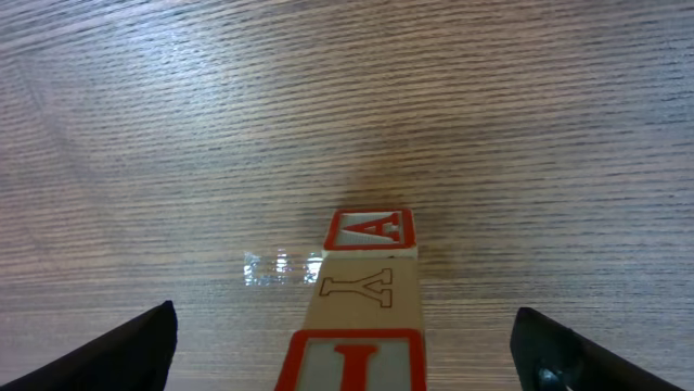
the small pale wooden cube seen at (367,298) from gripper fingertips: 0.4 in
